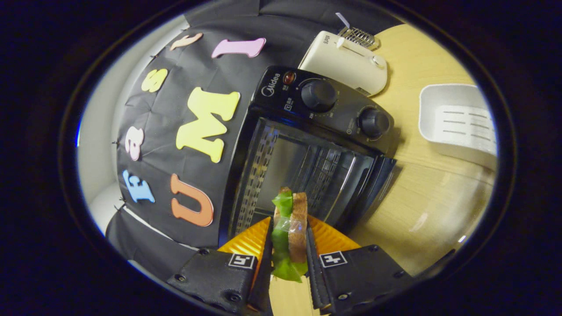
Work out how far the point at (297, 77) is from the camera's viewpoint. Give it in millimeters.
The depth is 104 millimeters.

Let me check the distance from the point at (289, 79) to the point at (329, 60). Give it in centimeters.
roughly 15.6 centimeters

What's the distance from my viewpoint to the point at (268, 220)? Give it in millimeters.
129 millimeters, roughly.

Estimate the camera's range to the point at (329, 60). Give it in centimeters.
Looks like 17.2 centimeters.

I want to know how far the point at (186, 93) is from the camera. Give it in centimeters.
It's about 51.0 centimeters away.

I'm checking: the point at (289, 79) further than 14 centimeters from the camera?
No.

